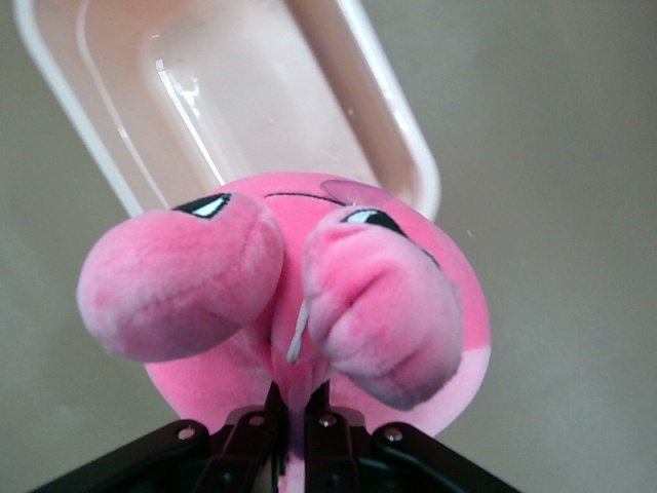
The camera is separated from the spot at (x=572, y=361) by 48.3 cm.
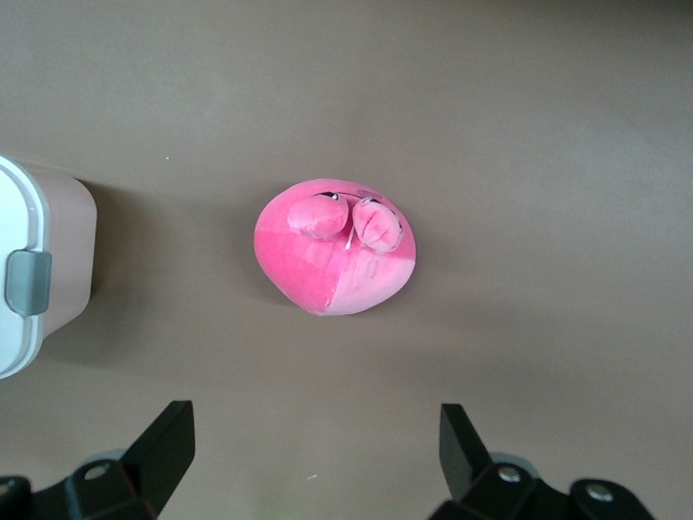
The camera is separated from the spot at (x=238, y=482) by 62.0 cm.
